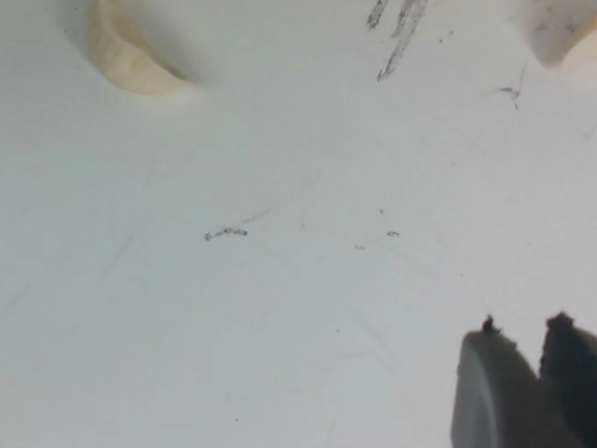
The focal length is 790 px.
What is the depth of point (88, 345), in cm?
30.0
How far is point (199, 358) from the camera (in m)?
0.295
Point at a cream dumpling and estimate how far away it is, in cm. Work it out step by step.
Pixel: (122, 47)
Endpoints: (94, 5), (156, 95)
Span in the image = √((156 − 94)² + (95 − 5)²) = 109 px
Physical span ≈ 4.3 cm
Depth = focal length × physical span ÷ span in the image = 790 × 4.3 ÷ 109 = 31.2 cm
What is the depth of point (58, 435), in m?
0.294
